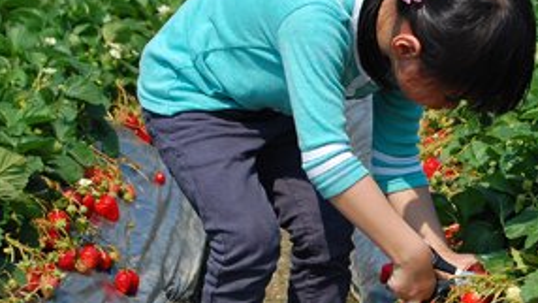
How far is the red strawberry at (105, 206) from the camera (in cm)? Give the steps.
Edges: (107, 194), (107, 220)
True size: about 9.9 cm
Size in the image = 220 - 194 = 26 px
Focal length: about 1150 px
Depth = focal length * true size / size in the image = 1150 * 9.9 / 26 = 437.9 cm
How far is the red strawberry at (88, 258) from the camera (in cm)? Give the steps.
Edges: (88, 244), (88, 272)
True size: about 9.6 cm
Size in the image = 272 - 244 = 28 px
Depth = focal length * true size / size in the image = 1150 * 9.6 / 28 = 394.3 cm
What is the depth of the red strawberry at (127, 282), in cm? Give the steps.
Edges: (125, 267), (125, 296)
True size: about 9.7 cm
Size in the image = 296 - 267 = 29 px
Depth = focal length * true size / size in the image = 1150 * 9.7 / 29 = 384.7 cm
